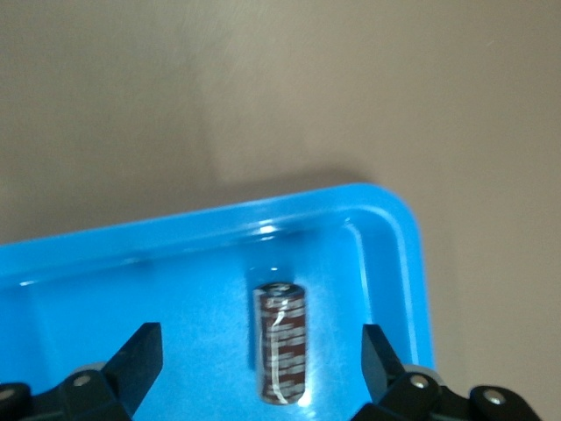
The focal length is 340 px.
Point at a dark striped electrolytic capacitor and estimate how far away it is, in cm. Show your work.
Location: (280, 343)
Edge pixels: (279, 281), (284, 404)
Apparent size = √((284 - 279)² + (404 - 281)²) = 123 px
Actual size ≈ 6.6 cm
Distance from the camera = focal length × actual size / apparent size = 340 × 6.6 / 123 = 18.2 cm
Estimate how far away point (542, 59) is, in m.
0.23
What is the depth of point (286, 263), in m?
0.20
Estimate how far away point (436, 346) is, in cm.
23.2
